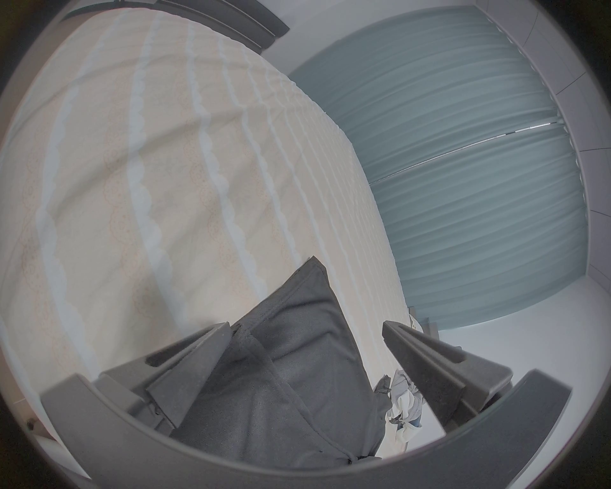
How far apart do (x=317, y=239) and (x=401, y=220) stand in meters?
1.39

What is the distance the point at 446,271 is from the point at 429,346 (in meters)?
1.77

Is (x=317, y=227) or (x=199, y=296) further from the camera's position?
(x=317, y=227)

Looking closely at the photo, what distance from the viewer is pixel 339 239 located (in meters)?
0.37

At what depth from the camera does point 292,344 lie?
0.555ft

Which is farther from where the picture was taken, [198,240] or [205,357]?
[198,240]

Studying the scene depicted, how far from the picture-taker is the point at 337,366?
0.22 meters

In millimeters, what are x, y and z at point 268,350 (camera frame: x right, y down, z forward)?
(-36, 103, 143)

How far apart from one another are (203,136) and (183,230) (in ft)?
0.37

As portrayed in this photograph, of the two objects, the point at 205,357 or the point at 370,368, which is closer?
the point at 205,357

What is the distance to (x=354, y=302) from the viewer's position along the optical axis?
347 millimetres

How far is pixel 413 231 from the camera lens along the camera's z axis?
1.34m

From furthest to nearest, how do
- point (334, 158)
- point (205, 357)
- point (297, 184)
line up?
point (334, 158) > point (297, 184) > point (205, 357)

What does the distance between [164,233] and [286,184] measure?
19.2 cm

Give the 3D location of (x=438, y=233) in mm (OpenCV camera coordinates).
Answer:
(1186, -103, 1230)

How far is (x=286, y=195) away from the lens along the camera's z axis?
247 millimetres

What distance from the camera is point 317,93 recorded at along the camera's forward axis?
4.534ft

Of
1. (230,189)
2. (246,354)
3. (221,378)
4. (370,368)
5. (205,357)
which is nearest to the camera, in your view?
(205,357)

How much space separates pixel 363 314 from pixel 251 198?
35.5cm

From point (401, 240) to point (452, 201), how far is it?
58.3 centimetres

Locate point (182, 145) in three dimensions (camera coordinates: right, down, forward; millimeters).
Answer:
(-122, -99, 126)

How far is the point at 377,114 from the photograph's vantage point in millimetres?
1193

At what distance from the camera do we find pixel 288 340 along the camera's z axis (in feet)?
0.55
